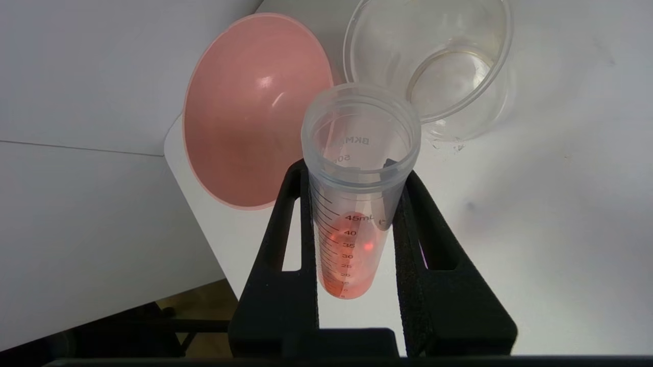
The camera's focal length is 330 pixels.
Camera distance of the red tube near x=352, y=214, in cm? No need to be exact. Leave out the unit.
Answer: 11
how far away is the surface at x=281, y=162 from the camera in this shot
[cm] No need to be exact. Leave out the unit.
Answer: 31
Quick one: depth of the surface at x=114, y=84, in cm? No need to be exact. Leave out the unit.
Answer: 32
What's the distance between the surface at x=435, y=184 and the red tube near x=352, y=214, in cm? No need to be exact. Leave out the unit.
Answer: 17
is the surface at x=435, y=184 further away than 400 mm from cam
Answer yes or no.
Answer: no
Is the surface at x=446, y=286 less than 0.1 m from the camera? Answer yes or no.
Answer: yes
